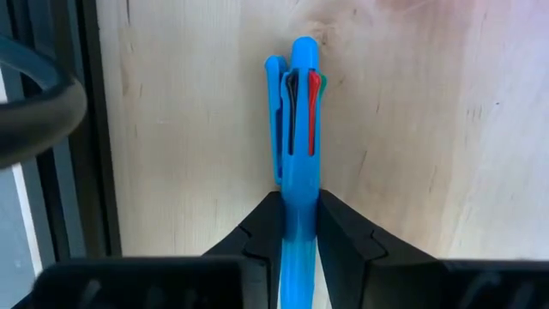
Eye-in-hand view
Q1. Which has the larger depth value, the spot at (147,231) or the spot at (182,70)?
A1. spot at (147,231)

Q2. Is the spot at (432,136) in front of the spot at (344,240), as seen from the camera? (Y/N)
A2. N

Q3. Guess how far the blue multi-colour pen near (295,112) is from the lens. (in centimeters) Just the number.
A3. 8.7

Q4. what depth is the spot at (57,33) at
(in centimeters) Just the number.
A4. 8.8

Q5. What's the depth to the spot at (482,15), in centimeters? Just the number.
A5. 8.8

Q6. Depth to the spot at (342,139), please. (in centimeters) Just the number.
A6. 10.3

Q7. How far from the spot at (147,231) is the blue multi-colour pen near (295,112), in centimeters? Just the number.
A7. 8.5

